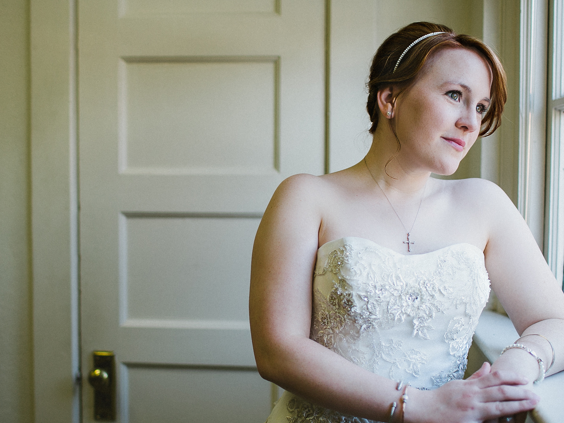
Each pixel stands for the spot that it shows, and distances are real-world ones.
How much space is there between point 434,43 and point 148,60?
3.28 ft

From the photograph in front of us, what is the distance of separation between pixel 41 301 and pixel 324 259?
45.0 inches

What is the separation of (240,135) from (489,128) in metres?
0.80

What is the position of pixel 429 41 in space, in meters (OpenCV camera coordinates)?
(0.30, -0.35, 1.03)

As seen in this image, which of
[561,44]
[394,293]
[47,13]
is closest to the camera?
[394,293]

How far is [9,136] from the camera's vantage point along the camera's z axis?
5.42 feet

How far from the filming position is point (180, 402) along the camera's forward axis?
168cm

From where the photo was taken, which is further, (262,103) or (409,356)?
(262,103)

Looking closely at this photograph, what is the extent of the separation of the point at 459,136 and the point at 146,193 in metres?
1.05

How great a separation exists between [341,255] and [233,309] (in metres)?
0.77

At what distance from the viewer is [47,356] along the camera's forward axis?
1.67 metres

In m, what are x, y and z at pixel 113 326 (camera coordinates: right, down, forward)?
(-0.58, 0.40, 1.68)

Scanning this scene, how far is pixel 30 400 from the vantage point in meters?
1.69

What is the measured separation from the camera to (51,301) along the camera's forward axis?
166 cm

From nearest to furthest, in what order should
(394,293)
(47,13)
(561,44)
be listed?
(394,293), (561,44), (47,13)

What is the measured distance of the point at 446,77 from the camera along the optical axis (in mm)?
1011

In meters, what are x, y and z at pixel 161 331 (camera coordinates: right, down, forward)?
(-0.41, 0.41, 1.66)

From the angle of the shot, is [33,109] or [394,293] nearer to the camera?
[394,293]

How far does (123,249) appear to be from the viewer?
1678 millimetres

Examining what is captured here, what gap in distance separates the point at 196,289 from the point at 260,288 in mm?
737

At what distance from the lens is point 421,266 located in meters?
0.99

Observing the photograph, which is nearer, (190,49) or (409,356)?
(409,356)

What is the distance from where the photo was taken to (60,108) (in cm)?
163
